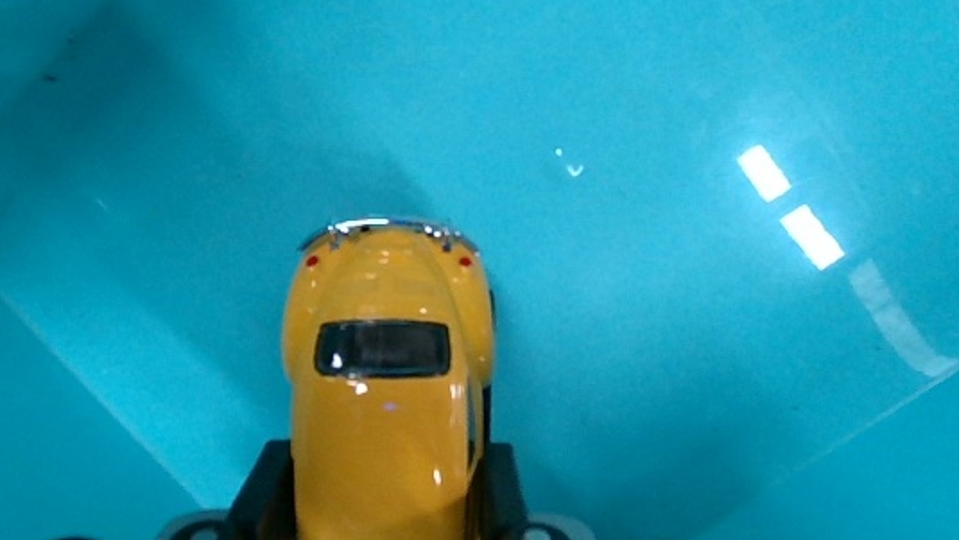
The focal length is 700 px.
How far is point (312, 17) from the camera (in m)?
0.177
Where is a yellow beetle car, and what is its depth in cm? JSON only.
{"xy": [388, 327], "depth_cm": 13.5}
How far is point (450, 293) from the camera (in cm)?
14.7
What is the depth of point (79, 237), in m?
0.196
